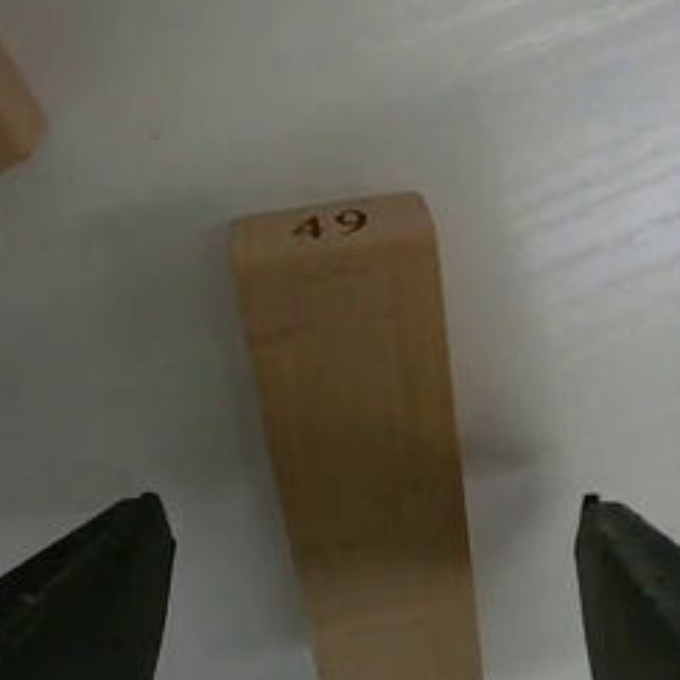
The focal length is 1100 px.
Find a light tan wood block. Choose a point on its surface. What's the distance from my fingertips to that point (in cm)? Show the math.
Where the fingertips would meet: pixel (366, 524), depth ≈ 14.9 cm
Light tan wood block: pixel (340, 281), depth ≈ 13.0 cm
Forward = object depth − fingertip depth = 13.0 − 14.9 = -1.9 cm
Right of the fingertips ≈ -0.2 cm
Down from the fingertips ≈ -3.1 cm
Distance = √(forward² + right² + down²) = √((-1.9)² + (-0.2)² + (-3.1)²) = 3.6 cm
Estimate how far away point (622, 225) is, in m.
0.145
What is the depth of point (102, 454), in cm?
15.2
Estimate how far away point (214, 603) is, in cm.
16.7
